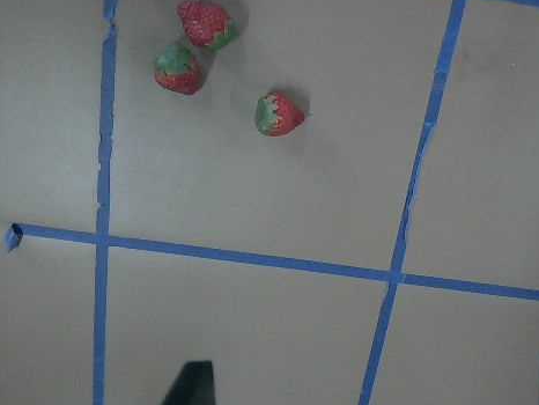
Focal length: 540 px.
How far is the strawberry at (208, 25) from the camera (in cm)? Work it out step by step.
Physical size: about 3.2 cm
Endpoints: (196, 2), (219, 47)
Size in pixels = sqrt((219 - 196)^2 + (47 - 2)^2) = 51 px
Distance = focal length * physical size / size in pixels = 540 * 3.2 / 51 = 33.9 cm
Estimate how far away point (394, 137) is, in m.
0.41
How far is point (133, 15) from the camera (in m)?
0.38
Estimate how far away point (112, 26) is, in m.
0.38
